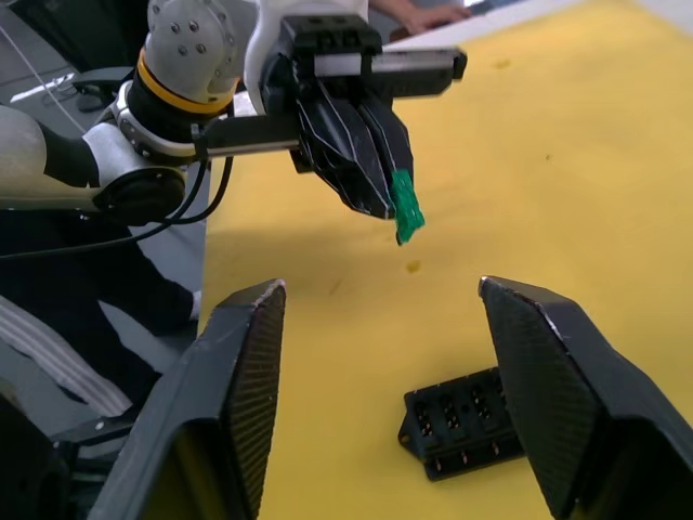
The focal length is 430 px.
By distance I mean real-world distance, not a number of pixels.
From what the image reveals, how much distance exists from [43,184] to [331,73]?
23.8 cm

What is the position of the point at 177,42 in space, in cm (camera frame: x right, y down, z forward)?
(-9.7, -12.5, 24.3)

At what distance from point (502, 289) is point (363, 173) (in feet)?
0.198

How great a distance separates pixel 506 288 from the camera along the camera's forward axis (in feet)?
0.287

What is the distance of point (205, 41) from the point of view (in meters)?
0.240

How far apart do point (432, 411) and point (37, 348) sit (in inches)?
36.94

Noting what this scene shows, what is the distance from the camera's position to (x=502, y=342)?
0.089 metres

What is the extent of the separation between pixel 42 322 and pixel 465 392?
92.6 cm

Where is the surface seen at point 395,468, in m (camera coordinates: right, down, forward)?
(0.030, 0.123, 0.245)

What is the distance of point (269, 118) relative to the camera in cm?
18.0

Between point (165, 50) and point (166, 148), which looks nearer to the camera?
point (165, 50)

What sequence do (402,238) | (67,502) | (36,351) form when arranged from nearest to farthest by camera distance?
1. (402,238)
2. (67,502)
3. (36,351)

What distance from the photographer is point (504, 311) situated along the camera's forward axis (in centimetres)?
8.8

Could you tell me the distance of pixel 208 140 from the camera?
175 millimetres

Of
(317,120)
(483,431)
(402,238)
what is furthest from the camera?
(483,431)

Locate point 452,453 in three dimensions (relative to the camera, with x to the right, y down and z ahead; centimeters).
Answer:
(6.1, 11.0, 23.6)

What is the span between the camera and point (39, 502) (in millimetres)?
267

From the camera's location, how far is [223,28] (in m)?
0.237

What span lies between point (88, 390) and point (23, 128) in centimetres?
86.2

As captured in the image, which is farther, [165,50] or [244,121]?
[165,50]

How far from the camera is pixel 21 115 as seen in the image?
28.2 cm

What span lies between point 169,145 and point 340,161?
211mm

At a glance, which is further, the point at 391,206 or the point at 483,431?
the point at 483,431
